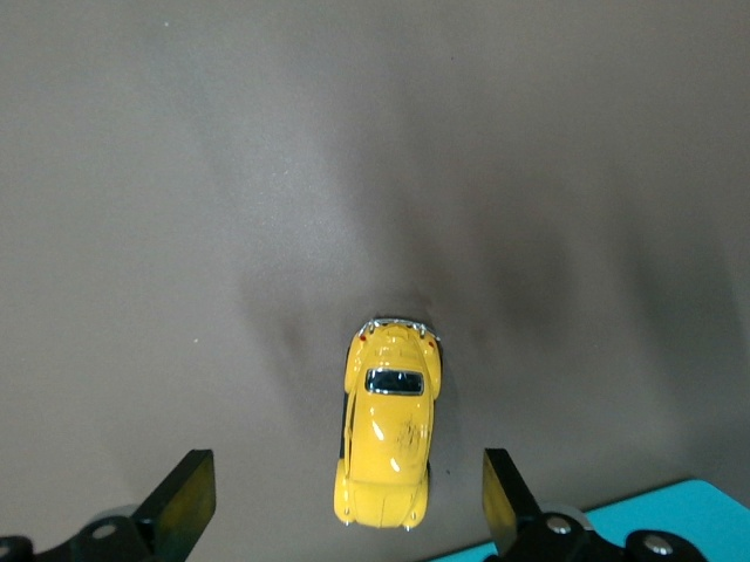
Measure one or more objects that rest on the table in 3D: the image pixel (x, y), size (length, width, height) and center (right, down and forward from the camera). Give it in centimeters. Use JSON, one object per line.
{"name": "yellow toy car", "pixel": [393, 376], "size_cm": [9.4, 4.3, 4.0], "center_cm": [0.6, 6.7, 21.3]}

